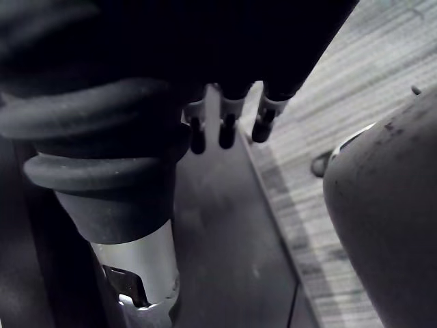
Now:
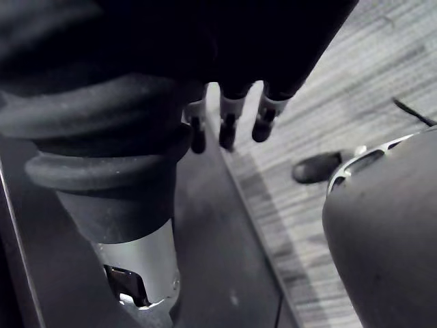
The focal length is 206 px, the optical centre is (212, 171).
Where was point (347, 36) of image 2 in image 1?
[373, 29]
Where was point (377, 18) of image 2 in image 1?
[405, 11]
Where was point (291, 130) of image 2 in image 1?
[312, 123]
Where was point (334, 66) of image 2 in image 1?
[359, 59]
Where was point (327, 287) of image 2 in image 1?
[342, 282]
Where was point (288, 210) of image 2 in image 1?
[305, 204]
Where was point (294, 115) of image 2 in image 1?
[315, 108]
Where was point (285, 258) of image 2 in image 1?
[301, 251]
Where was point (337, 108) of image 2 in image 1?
[361, 101]
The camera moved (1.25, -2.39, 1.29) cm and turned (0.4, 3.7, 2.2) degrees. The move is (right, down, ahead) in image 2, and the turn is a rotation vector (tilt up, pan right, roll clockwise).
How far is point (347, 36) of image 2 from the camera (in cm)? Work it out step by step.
Same point in image 1: (373, 29)
Lens distortion: small
Corrected for the turn = (373, 29) rotated by (-0.4, -3.7, -2.2) degrees = (347, 32)
Shift in y = 32 - 36 = -4 px, too small to triangulate
Estimated depth ~ 49.6 cm
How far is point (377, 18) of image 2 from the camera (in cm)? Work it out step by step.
Same point in image 1: (405, 11)
Lens distortion: too large to triangulate
Estimated depth ~ 46.8 cm
